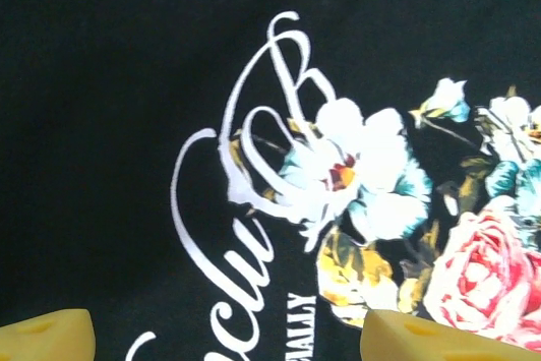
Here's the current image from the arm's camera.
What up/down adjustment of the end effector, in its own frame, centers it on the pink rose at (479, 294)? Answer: down: 1.6in
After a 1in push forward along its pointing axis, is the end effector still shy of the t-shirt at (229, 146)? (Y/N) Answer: Y
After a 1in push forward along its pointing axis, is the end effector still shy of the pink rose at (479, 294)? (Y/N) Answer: Y
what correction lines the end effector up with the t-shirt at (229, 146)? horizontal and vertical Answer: right: 0.0in, then up: 1.0in
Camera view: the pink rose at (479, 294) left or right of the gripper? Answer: right
